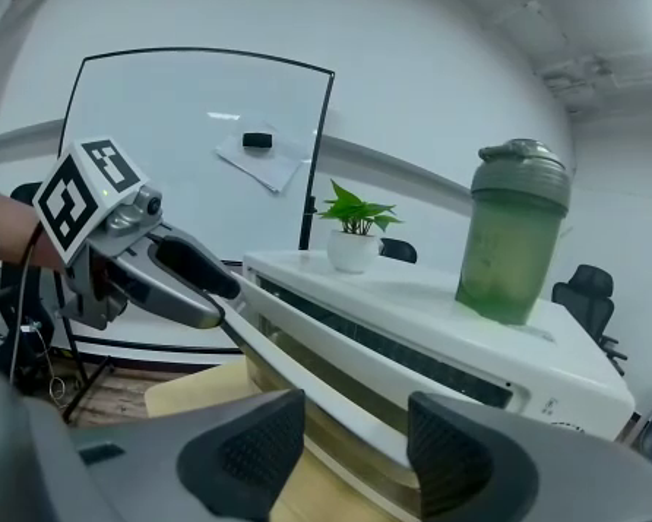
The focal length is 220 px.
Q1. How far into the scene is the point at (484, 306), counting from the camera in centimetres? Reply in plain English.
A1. Around 15.0 cm.

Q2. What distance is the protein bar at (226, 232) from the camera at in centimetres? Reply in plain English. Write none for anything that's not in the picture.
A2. none

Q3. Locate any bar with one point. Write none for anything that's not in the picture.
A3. (335, 420)

